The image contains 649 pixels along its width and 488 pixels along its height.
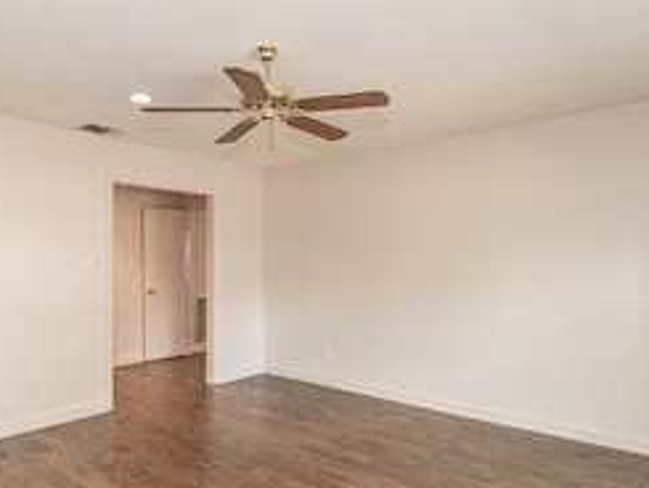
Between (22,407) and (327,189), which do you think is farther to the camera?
(327,189)

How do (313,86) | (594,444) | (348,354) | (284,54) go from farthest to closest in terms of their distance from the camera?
1. (348,354)
2. (594,444)
3. (313,86)
4. (284,54)

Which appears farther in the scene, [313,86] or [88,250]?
[88,250]

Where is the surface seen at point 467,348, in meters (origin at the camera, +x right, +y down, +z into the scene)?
(1.20, 0.95, 4.80)

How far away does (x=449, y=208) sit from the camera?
16.3 feet

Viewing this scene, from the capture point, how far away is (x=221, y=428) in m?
4.28

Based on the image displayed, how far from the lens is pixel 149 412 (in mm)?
4666

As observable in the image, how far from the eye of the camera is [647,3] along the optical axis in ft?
8.39

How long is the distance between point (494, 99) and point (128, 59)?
244 centimetres

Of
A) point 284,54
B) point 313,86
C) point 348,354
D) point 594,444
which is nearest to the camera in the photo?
point 284,54

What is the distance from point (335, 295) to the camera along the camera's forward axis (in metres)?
5.74

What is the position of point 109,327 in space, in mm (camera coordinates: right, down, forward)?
(-1994, 788, 4683)

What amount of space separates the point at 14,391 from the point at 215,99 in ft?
9.07

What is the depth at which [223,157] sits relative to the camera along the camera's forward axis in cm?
572

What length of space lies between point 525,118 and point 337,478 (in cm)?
305

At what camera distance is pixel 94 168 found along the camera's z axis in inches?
181

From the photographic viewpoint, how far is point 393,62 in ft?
10.3

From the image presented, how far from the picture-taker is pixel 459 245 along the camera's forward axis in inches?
192

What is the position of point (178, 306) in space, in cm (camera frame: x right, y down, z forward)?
(-211, 92, 733)

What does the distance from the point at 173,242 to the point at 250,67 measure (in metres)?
4.59

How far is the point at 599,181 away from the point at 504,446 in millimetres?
2083

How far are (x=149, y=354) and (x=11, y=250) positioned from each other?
3210 millimetres

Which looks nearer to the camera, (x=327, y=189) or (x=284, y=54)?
(x=284, y=54)
